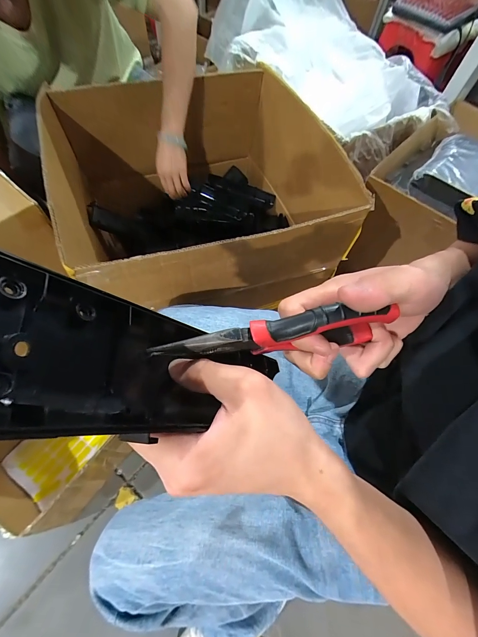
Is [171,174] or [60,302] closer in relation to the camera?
[60,302]

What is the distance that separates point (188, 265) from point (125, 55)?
75.2 centimetres

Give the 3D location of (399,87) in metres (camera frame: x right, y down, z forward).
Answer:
(0.433, -0.622, 0.779)

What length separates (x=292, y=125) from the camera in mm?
683

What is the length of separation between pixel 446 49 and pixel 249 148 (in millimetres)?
882

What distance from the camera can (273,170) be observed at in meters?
0.858

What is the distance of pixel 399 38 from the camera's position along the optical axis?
1.146 m

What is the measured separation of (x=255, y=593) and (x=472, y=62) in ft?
3.805

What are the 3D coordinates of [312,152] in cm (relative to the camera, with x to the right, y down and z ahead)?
(16.7, -37.7, 65.6)

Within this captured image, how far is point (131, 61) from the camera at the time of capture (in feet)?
2.710

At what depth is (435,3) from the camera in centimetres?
105.8

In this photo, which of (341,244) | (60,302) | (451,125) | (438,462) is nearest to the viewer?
(60,302)

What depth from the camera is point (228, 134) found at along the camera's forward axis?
2.860 ft

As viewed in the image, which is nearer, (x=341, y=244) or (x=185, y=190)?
(x=341, y=244)

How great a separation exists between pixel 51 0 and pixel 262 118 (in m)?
0.486

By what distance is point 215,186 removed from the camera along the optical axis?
0.937 meters

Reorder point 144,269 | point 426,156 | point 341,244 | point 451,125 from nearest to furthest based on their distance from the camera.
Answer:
point 144,269, point 341,244, point 451,125, point 426,156

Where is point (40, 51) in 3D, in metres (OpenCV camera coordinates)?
(-0.428, -0.576, 0.623)

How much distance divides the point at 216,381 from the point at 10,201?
0.471 meters

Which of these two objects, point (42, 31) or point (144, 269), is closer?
point (144, 269)

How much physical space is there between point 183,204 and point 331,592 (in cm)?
91.2

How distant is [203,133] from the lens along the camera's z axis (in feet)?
2.852

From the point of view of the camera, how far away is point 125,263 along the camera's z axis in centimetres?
41.8
